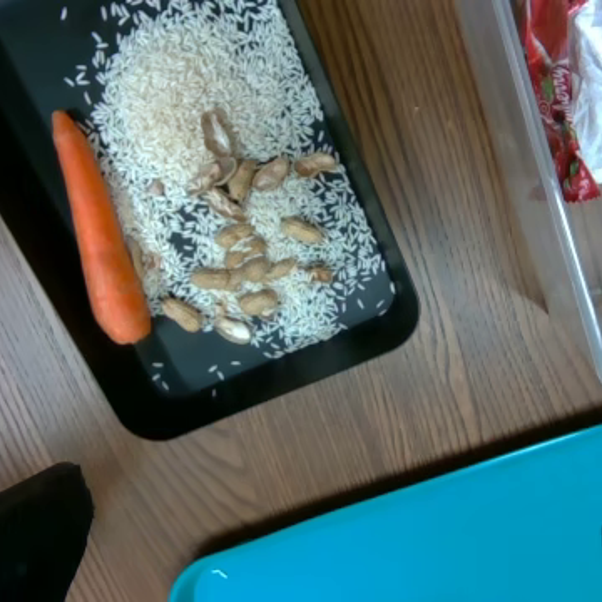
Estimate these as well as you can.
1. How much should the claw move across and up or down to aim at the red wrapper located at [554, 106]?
10.3 cm right, 4.1 cm up
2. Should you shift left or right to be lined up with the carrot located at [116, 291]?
left
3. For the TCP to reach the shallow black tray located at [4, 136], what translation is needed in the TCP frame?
19.5 cm left, 2.3 cm up, 24.1 cm forward
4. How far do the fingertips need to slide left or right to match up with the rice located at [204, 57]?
8.0 cm left
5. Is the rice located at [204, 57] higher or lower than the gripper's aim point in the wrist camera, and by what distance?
6.3 cm up
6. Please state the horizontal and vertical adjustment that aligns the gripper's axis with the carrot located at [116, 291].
13.3 cm left, 5.8 cm down
